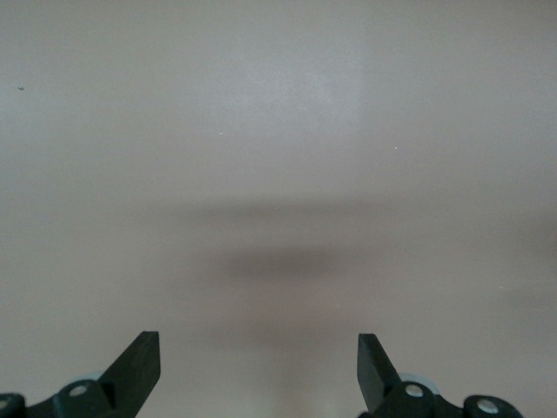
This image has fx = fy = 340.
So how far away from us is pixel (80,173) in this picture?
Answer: 549 mm
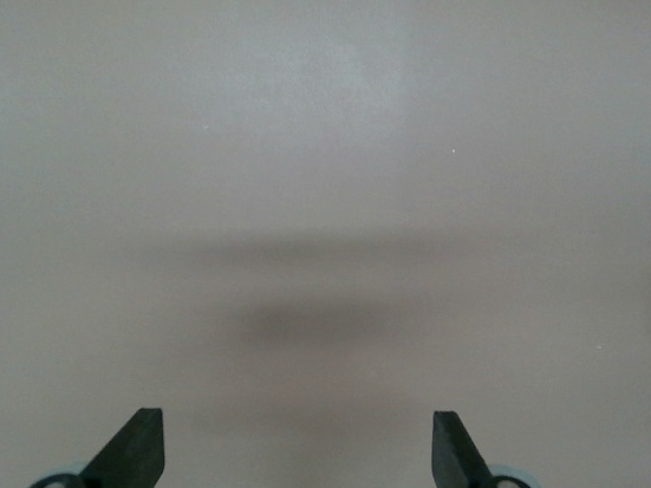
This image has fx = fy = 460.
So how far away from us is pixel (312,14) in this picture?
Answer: 489 mm
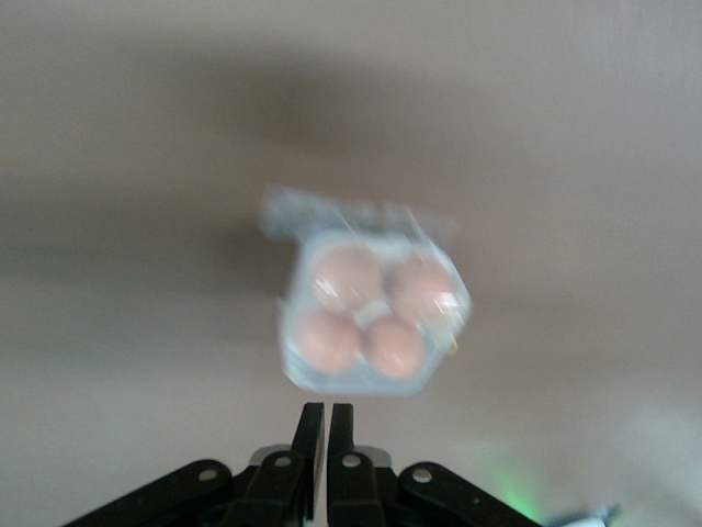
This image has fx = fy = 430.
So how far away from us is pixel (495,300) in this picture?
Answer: 372 mm
